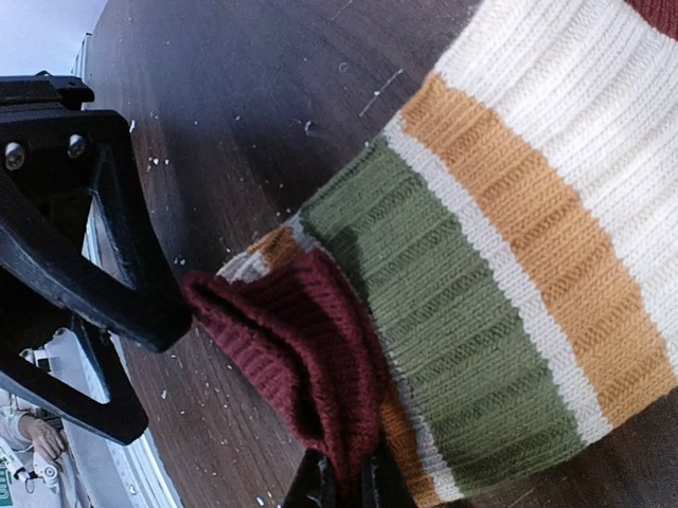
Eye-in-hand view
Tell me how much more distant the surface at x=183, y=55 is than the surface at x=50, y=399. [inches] 3 inches.
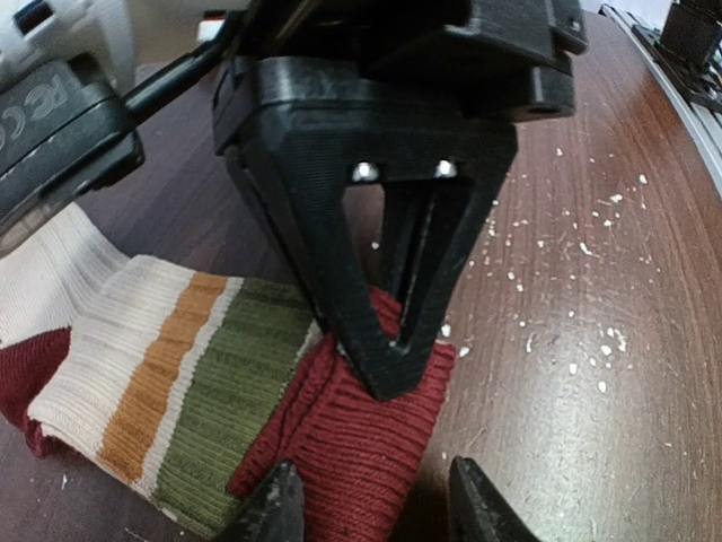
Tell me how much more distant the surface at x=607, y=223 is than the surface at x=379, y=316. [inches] 2 inches.
